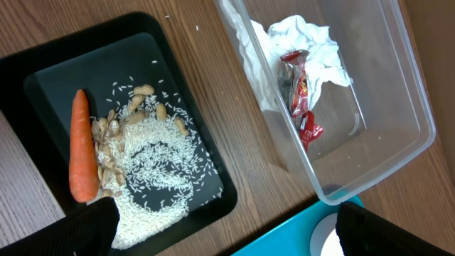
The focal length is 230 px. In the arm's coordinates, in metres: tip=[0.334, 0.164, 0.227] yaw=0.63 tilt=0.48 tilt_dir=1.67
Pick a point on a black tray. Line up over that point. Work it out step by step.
Black tray: pixel (40, 125)
Going straight down, the gripper lands at: (184, 145)
Offset right in the image ~ -0.173 m
Offset up in the image ~ 0.027 m
Image right, in the arm's axes = (cos(yaw), sin(yaw)) = (cos(0.63), sin(0.63)) = (0.808, 0.589)
Image up, in the arm's axes = (-sin(yaw), cos(yaw)) = (-0.589, 0.808)
Move = offset right * image right + offset up * image up = -0.173 * (0.808, 0.589) + 0.027 * (-0.589, 0.808) = (-0.156, -0.080) m
New position = tip + move = (0.334, 0.164) + (-0.156, -0.080) = (0.178, 0.084) m
Length of the move = sqrt((-0.156)**2 + (-0.080)**2) = 0.175 m
Lined up before moving (within 0.02 m)? 0.175 >= 0.02, so no
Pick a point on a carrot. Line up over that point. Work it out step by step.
Carrot: pixel (84, 181)
Going straight down, the gripper lands at: (184, 145)
Offset right in the image ~ -0.118 m
Offset up in the image ~ -0.038 m
Image right, in the arm's axes = (cos(yaw), sin(yaw)) = (cos(0.63), sin(0.63)) = (0.808, 0.589)
Image up, in the arm's axes = (-sin(yaw), cos(yaw)) = (-0.589, 0.808)
Move = offset right * image right + offset up * image up = -0.118 * (0.808, 0.589) + (-0.038) * (-0.589, 0.808) = (-0.073, -0.100) m
New position = tip + move = (0.334, 0.164) + (-0.073, -0.100) = (0.261, 0.064) m
Length of the move = sqrt((-0.073)**2 + (-0.100)**2) = 0.124 m
Lined up before moving (within 0.02 m)? 0.124 >= 0.02, so no
